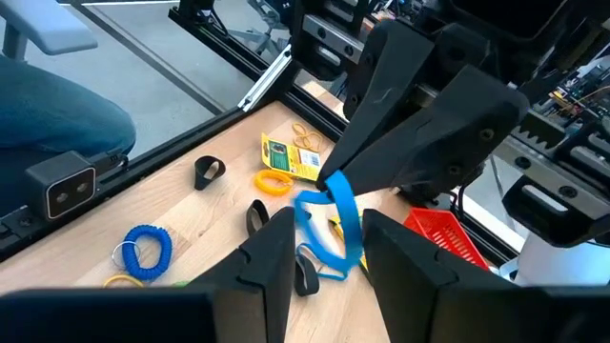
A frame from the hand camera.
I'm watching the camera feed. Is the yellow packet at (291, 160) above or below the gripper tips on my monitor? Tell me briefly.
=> The yellow packet at (291, 160) appears above the gripper tips in the photo.
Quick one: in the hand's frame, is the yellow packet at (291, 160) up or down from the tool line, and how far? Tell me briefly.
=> You'd move 10.3 cm down.
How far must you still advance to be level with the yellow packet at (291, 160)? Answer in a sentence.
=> Projected onto the approach axis, the distance from the fingertips to the yellow packet at (291, 160) comes to 37.2 cm.
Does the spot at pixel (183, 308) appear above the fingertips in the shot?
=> No.
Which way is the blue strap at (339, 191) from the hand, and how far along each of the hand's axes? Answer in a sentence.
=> Seen from the gripper's frame, the fingertips reach the blue strap at (339, 191) by moving 0.2 cm right, 1.1 cm up and 0.2 cm forward.
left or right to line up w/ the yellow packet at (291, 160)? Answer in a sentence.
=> Relative to my fingers, the yellow packet at (291, 160) is on my left.
